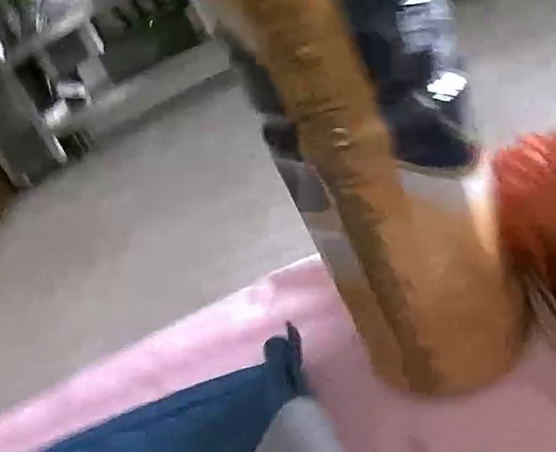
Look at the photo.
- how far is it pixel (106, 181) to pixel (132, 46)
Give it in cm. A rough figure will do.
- Approximately 53 centimeters.
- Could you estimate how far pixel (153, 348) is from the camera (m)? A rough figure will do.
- Approximately 0.41 meters.
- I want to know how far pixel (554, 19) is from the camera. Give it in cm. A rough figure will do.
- Approximately 155 centimeters.
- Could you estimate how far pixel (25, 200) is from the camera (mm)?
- Approximately 2178 millimeters.
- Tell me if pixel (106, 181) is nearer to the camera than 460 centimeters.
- Yes.
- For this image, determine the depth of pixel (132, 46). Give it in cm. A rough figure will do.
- Approximately 211 centimeters.
